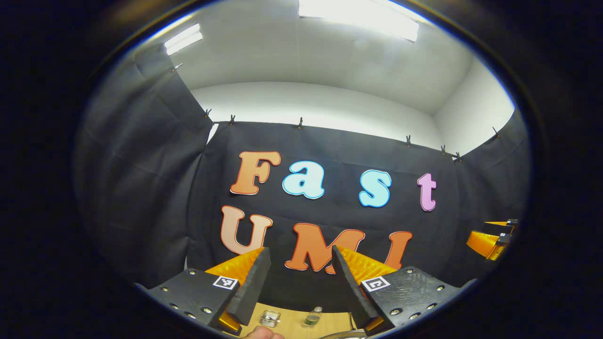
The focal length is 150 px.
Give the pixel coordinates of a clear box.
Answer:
(270, 318)

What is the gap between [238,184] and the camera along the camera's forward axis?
2.164 feet

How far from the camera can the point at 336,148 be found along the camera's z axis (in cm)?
70.2

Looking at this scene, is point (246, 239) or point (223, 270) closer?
point (223, 270)

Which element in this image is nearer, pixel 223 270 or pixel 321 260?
pixel 223 270

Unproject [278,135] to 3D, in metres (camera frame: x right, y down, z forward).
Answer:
(-0.118, -0.212, 0.762)

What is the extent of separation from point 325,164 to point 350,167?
0.12 m

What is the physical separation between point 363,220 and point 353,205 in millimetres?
85

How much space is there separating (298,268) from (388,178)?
600mm

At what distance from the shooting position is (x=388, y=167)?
637 millimetres

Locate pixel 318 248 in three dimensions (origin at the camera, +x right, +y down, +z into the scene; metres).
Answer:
(0.070, 0.354, 0.530)

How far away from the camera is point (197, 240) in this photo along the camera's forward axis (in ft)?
1.92

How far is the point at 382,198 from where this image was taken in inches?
22.82

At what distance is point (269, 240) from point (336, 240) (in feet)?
0.91

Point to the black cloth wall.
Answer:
(141, 197)

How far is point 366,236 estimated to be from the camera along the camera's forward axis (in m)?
0.53

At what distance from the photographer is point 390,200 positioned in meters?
0.58

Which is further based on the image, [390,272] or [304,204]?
[304,204]

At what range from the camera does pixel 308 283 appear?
1.580 feet
